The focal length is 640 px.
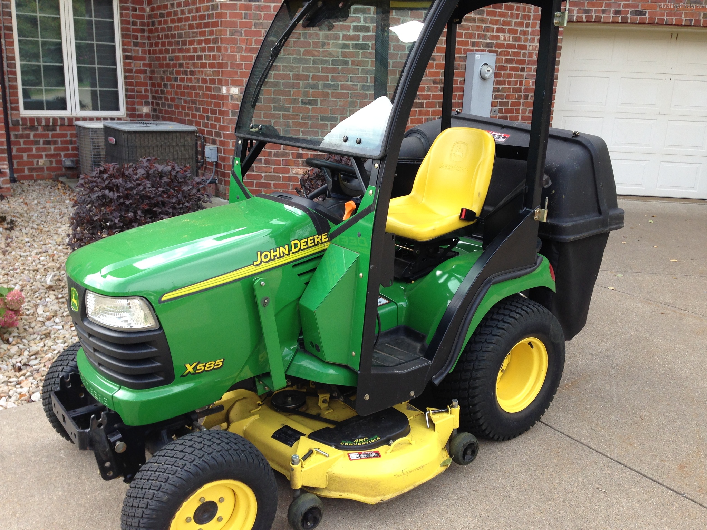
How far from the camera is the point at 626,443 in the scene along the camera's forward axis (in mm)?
3213

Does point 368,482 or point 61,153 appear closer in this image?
point 368,482

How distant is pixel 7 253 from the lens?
545 centimetres

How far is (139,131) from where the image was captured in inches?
266

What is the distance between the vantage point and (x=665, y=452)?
314cm

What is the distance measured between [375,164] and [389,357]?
881 millimetres

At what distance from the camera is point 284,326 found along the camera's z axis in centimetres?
249

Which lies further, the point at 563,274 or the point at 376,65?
the point at 563,274

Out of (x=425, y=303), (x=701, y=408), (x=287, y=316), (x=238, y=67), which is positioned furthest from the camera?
(x=238, y=67)

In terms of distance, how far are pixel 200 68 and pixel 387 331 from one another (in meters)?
5.35

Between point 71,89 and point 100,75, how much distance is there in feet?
1.34

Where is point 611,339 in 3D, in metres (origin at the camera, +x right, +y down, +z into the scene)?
(1.78, 0.52, 4.39)

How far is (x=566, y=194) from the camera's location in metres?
3.25

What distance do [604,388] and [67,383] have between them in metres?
2.90

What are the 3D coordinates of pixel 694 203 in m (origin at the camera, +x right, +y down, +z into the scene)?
(4.62, -0.84, 8.62)

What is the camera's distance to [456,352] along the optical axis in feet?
9.21

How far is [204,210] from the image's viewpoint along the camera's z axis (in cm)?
281

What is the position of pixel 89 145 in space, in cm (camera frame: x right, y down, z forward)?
(-307, -139, 741)

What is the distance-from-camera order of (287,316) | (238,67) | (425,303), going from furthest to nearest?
(238,67)
(425,303)
(287,316)

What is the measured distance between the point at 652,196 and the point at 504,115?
2494 mm

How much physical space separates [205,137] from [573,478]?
19.4 ft

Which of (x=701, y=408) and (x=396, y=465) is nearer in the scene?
(x=396, y=465)

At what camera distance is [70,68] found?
8102 mm
